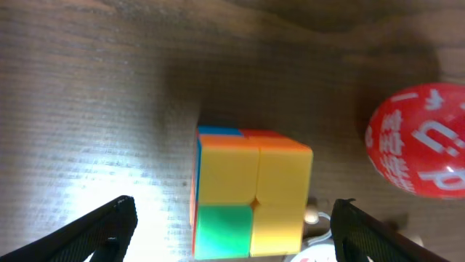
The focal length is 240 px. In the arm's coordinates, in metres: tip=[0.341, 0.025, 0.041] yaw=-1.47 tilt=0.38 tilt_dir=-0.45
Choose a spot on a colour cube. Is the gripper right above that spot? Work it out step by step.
Colour cube: at (251, 177)
Where the gripper would land: (228, 214)
Offset right in the picture ~ 0.008 m
Offset up in the picture ~ 0.014 m
Picture right, in the arm's axes = (cos(yaw), sin(yaw)) = (cos(-1.47), sin(-1.47)) = (0.101, -0.995)
Picture up, in the arm's axes = (-sin(yaw), cos(yaw)) = (0.995, 0.101)
Move = offset right * picture right + offset up * picture up = 0.008 * (0.101, -0.995) + 0.014 * (0.995, 0.101) = (0.015, -0.007) m
New position = tip + move = (0.341, 0.025) + (0.015, -0.007) = (0.356, 0.018) m
Distance to move = sqrt(0.015**2 + (-0.007)**2) = 0.017 m
Lined up (within 0.02 m)? 0.017 < 0.02, so yes
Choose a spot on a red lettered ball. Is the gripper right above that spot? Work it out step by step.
Red lettered ball: at (415, 129)
Where the gripper would land: (228, 214)
Offset right in the picture ~ 0.092 m
Offset up in the picture ~ 0.033 m
Picture right, in the arm's axes = (cos(yaw), sin(yaw)) = (cos(-1.47), sin(-1.47)) = (0.101, -0.995)
Picture up, in the arm's axes = (-sin(yaw), cos(yaw)) = (0.995, 0.101)
Move = offset right * picture right + offset up * picture up = 0.092 * (0.101, -0.995) + 0.033 * (0.995, 0.101) = (0.042, -0.088) m
New position = tip + move = (0.341, 0.025) + (0.042, -0.088) = (0.383, -0.063) m
Distance to move = sqrt(0.042**2 + (-0.088)**2) = 0.098 m
Lined up (within 0.02 m)? 0.098 >= 0.02, so no
